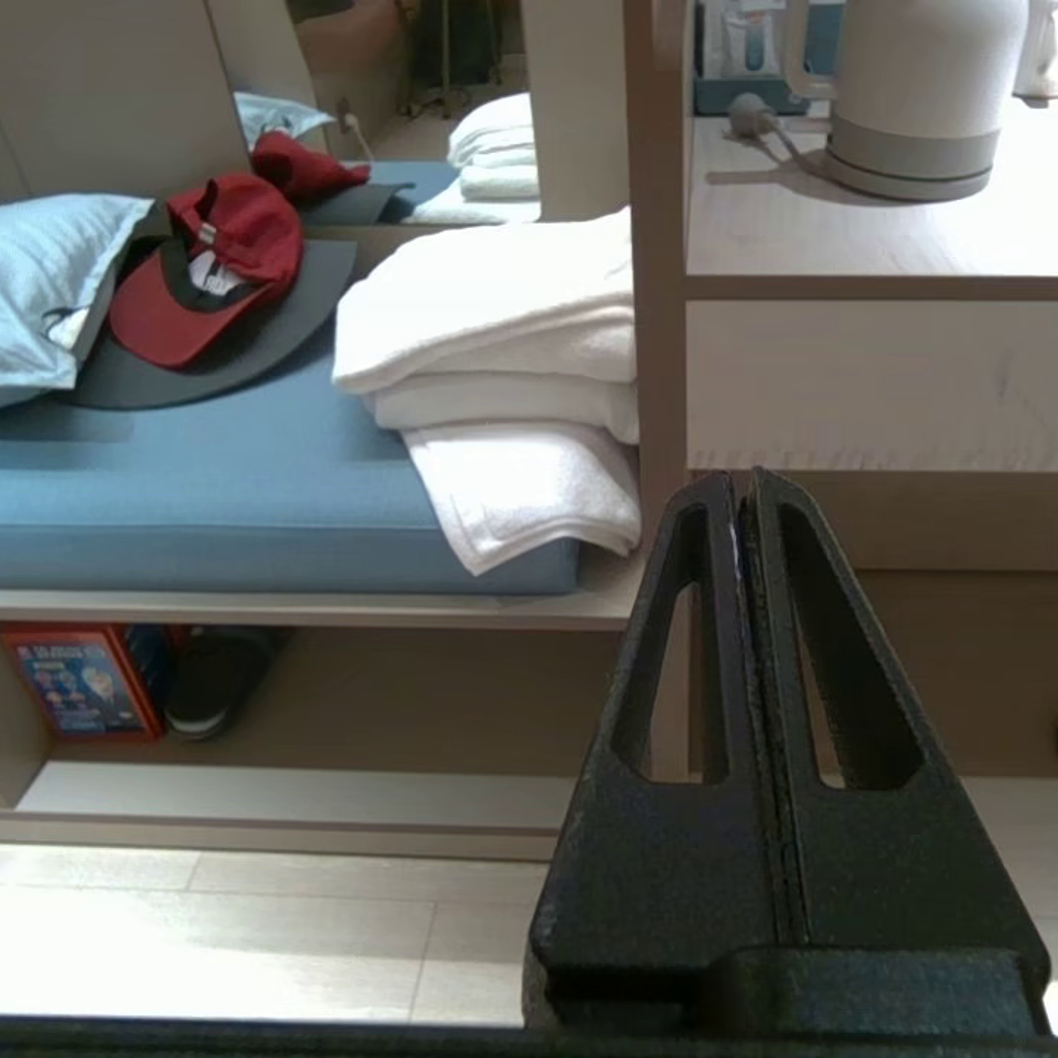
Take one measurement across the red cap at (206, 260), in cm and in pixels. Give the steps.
Physical size ≈ 23.9 cm
Edges: (112, 329), (288, 202)
Size in the image = sqrt((288 - 112)^2 + (329 - 202)^2) = 217 px
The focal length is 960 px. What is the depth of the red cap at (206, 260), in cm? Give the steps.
Depth = focal length * physical size / size in the image = 960 * 23.9 / 217 = 105.7 cm
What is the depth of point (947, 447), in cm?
74.8
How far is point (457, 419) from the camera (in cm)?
91.9
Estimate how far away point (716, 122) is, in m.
0.913
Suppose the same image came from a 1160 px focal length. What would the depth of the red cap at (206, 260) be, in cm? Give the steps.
Depth = focal length * physical size / size in the image = 1160 * 23.9 / 217 = 127.8 cm
